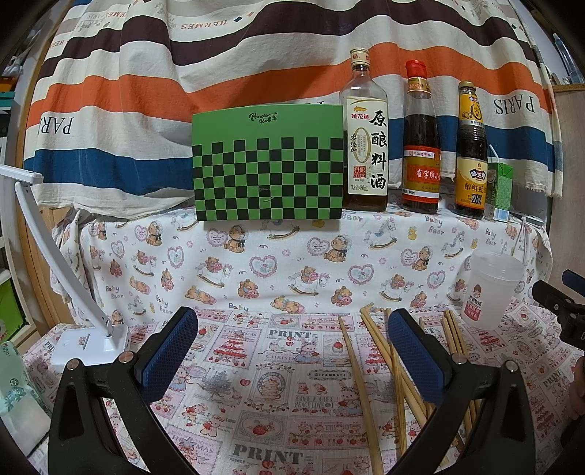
The surface at [388, 231] from the surface at [117, 186], distance? Reply in plain English.

Roughly 16.4 inches in a straight line.

Give me the depth of the surface at [208, 64]. Reply in plain English.

9.8 inches, roughly.

closer to camera: the surface at [234, 130] or the surface at [117, 186]? Reply in plain English.

Should be the surface at [234, 130].

If you stretched a string from the surface at [368, 343] straight to the surface at [256, 118], how long would it be? Reply in plain English.

It's about 11.7 inches.

what is distance of the surface at [421, 81] to the camera
Reply in plain English.

Its depth is about 9.5 inches.

Where along the depth axis is the surface at [256, 118], counting from the camera? Reply in plain English.

The depth is 8.6 inches.

Can you tell how far the surface at [368, 343] is from the camera? Reply in plain English.

That's 9.9 inches.

